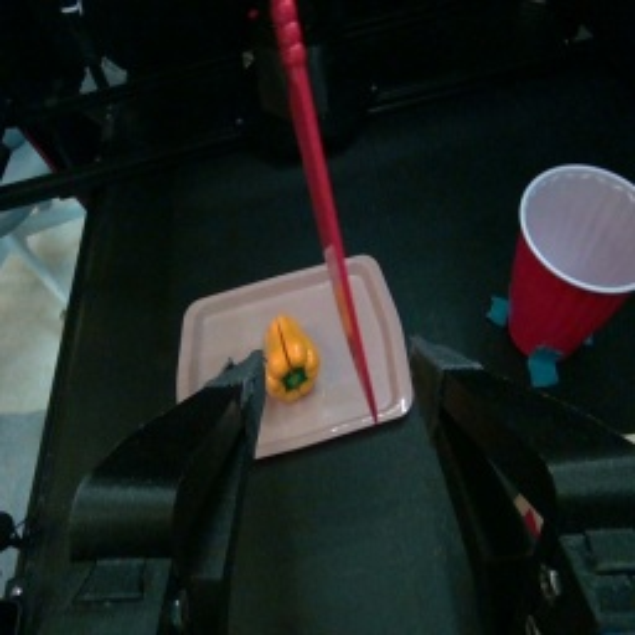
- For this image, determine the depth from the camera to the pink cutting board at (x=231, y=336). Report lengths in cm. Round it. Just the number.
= 42
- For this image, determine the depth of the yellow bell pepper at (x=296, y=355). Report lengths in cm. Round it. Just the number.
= 35
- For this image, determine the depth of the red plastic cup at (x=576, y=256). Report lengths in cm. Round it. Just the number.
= 36
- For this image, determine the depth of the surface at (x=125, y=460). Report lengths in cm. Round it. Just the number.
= 8
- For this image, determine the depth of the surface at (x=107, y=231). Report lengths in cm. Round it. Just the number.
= 52
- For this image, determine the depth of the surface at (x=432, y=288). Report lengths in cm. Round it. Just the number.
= 43
